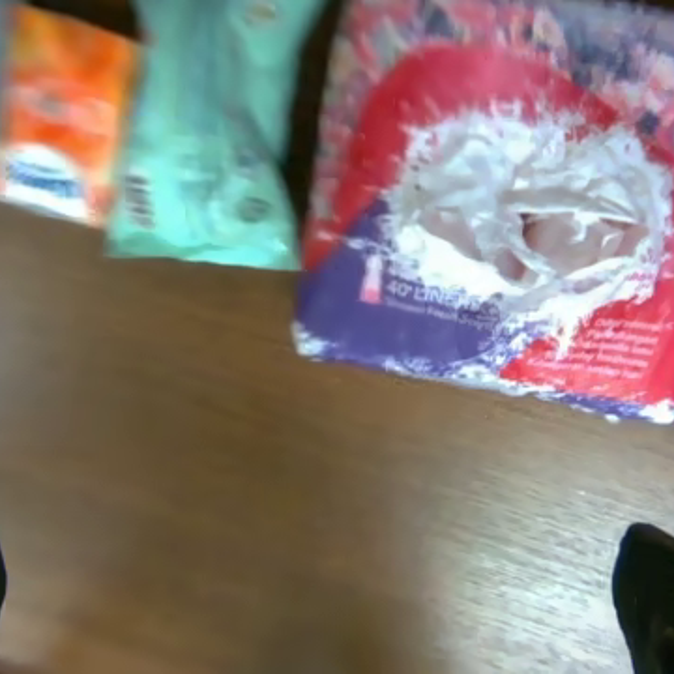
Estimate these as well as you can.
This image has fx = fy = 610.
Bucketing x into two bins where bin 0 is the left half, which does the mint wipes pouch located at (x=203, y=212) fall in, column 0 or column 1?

column 0

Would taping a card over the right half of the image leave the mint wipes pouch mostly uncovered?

yes

